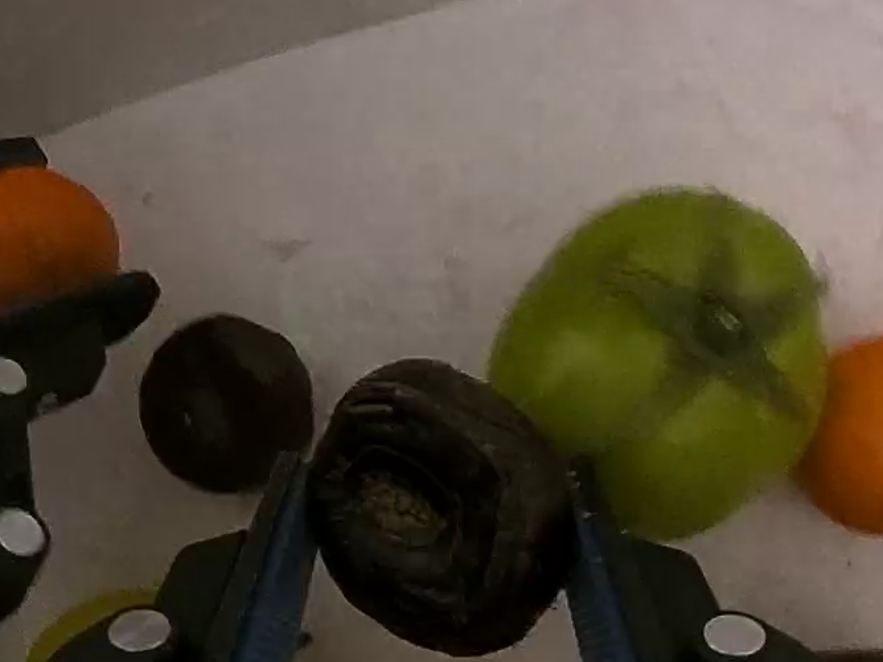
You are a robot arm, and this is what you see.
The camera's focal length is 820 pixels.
1. When the green tomato at (658, 361) is moved to the dark wrinkled fruit at (443, 505), does it go right or left in the photo?
left
2. Is the dark wrinkled fruit at (443, 505) too wide for a 3 cm grip?
yes
